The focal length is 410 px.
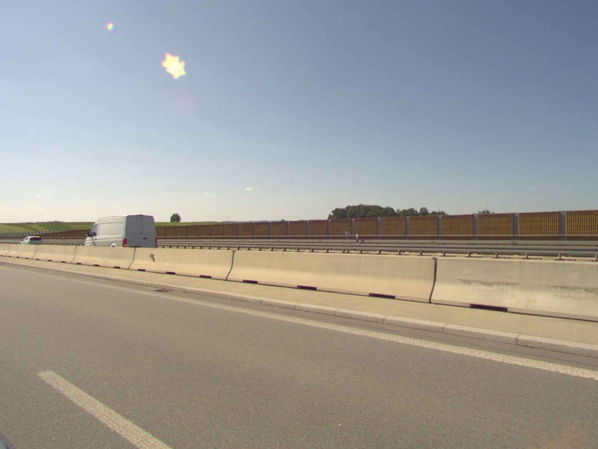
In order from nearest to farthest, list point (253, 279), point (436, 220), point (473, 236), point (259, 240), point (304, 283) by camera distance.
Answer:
point (304, 283) → point (253, 279) → point (473, 236) → point (436, 220) → point (259, 240)

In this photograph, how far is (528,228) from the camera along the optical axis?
19.4m

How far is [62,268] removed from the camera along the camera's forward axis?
18560mm

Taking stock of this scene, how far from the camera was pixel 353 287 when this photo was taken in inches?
329

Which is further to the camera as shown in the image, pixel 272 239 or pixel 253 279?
pixel 272 239

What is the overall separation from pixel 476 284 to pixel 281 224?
81.6 feet

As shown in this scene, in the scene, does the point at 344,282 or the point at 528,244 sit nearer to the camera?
the point at 344,282

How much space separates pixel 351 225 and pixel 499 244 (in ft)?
31.4

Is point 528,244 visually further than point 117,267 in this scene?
Yes

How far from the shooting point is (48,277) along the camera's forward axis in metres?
15.7

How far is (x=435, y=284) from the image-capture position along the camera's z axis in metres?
7.27

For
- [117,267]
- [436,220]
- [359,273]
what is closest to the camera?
[359,273]

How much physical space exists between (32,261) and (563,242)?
2670 centimetres

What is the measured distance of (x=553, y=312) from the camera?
19.1 ft

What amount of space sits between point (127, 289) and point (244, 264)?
11.4ft

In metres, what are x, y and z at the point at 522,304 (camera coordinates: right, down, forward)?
(3.43, 1.20, 6.17)

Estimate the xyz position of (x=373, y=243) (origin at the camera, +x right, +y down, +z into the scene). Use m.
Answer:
(4.41, 1.09, 24.15)

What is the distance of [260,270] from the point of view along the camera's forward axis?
416 inches

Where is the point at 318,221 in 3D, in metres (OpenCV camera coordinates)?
(1.37, -0.21, 28.65)

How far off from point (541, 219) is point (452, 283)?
48.5 ft

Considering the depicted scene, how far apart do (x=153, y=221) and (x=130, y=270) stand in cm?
578

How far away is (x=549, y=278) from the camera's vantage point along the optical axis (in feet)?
19.9

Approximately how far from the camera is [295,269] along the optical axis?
973 centimetres
